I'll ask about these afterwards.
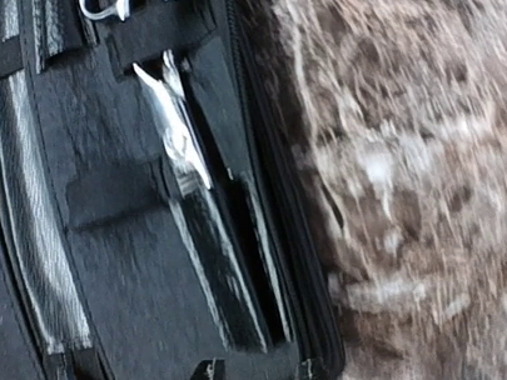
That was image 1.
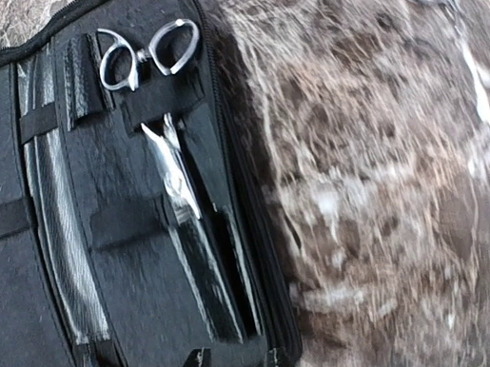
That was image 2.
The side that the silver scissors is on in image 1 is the left.
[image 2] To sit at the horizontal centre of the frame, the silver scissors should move right.
